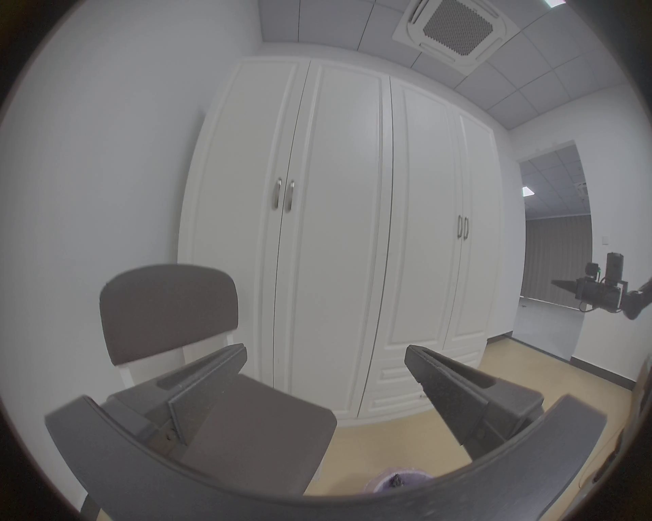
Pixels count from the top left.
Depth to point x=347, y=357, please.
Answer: 654 millimetres or so.
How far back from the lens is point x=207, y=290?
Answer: It's 427 millimetres away.
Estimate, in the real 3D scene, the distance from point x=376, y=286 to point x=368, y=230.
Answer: It comes to 211 millimetres.
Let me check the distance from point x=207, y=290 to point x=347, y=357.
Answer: Approximately 563 millimetres.
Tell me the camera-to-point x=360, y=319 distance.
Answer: 649 millimetres or so.
